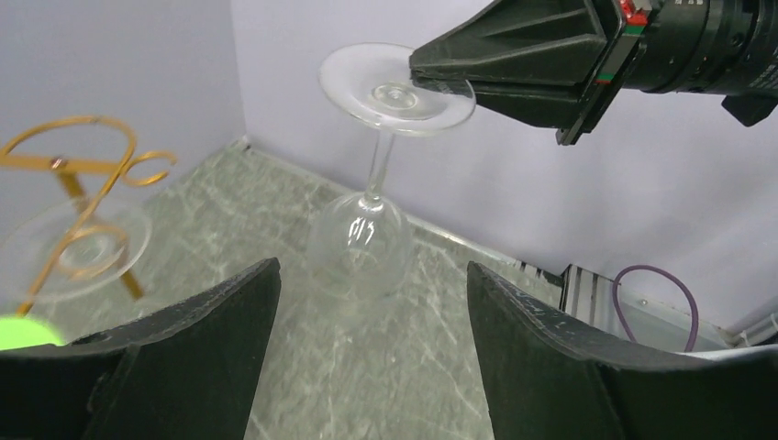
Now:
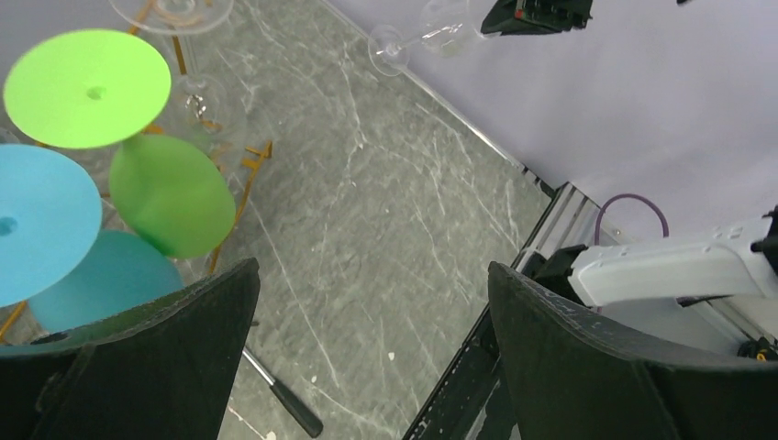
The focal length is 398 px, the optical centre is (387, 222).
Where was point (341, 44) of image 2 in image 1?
[303, 196]
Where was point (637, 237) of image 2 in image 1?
[666, 302]
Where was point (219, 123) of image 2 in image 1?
hidden
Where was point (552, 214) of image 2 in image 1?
[569, 302]
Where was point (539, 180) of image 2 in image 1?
[540, 271]
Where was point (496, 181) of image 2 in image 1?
hidden
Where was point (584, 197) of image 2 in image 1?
[593, 275]
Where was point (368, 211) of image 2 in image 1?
[372, 366]
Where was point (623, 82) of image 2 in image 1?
[587, 159]
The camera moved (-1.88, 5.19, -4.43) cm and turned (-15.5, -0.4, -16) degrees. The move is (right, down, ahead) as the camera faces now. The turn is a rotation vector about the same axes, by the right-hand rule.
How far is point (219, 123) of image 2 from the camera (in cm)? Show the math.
Match in image 1: hidden, so can't triangulate
Estimated depth ≈ 32.8 cm
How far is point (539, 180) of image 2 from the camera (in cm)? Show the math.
Match in image 1: (540, 271)
Lens distortion: small
With the camera's turn undone = (540, 271) rotated by (15.5, 0.4, 16) degrees = (537, 205)
Shift in y = 205 − 180 = 25 px
Pixels from centre = 205 − 222 = -17 px
Depth = (focal length × move down − pixels from centre × move ahead) / shift = (398 × 5.19 − (-17) × (-4.43)) / 25 = (2065.62 − 75.31) / 25 = 1990.31 / 25 = 79.6 cm
